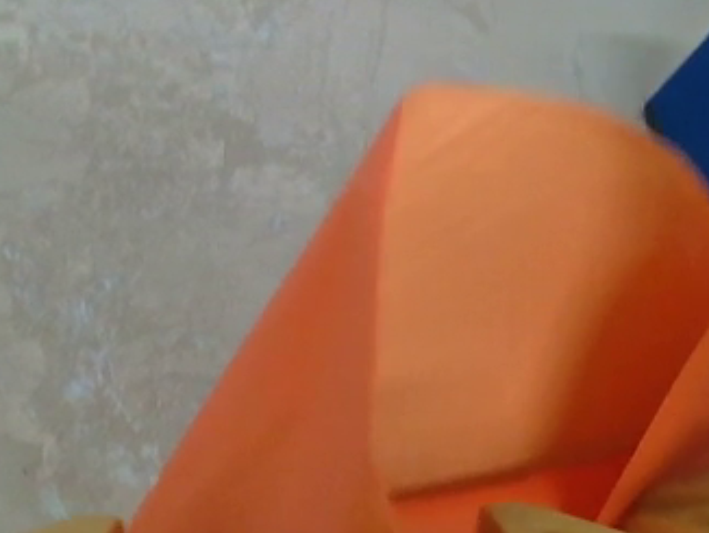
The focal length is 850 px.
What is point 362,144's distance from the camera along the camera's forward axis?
396mm

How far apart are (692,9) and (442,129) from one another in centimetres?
54.9

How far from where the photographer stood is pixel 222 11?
0.413m

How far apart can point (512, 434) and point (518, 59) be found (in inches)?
14.91

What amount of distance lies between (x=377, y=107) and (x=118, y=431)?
20.9cm

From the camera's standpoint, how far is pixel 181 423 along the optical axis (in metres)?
0.290

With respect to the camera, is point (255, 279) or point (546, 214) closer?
point (546, 214)

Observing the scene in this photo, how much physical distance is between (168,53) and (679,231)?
1.027ft

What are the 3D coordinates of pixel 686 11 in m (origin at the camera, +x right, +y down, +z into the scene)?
(0.221, -0.170, 0.575)

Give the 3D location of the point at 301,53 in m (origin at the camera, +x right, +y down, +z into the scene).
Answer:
(-0.027, -0.106, 0.417)

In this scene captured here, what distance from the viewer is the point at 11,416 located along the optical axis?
0.270 metres

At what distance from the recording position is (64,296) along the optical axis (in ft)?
0.983

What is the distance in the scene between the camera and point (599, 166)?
10.9 centimetres

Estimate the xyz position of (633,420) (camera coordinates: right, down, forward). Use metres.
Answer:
(0.043, 0.024, 0.137)

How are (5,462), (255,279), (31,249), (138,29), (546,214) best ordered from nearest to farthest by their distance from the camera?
(546,214) < (5,462) < (31,249) < (255,279) < (138,29)

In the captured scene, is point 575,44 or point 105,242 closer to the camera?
point 105,242

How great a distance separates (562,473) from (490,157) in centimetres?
6.1

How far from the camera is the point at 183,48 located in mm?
390

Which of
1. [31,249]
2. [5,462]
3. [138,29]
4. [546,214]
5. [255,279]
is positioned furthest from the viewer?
[138,29]

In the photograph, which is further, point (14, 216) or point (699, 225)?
point (14, 216)

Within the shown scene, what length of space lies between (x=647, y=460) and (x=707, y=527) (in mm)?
12

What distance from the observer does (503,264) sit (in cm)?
11.3

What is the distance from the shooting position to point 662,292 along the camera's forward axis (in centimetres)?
12.1
